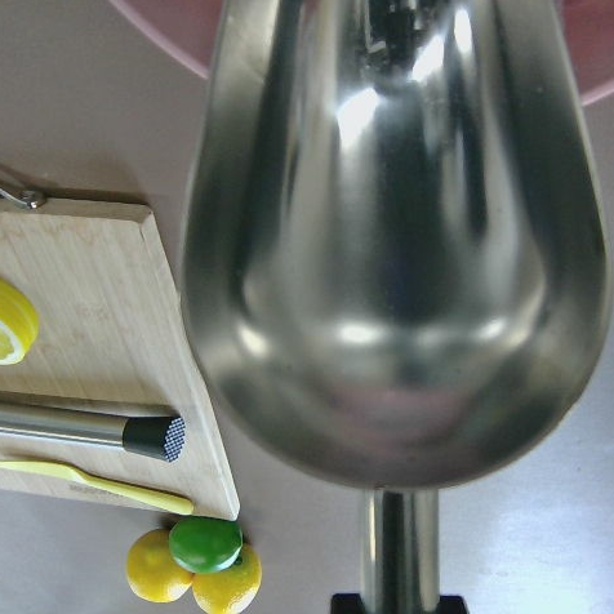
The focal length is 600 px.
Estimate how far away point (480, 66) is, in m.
0.132
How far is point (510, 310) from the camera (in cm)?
13.1
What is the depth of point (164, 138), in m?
0.295
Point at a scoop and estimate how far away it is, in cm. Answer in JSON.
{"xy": [397, 284], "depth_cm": 12.9}
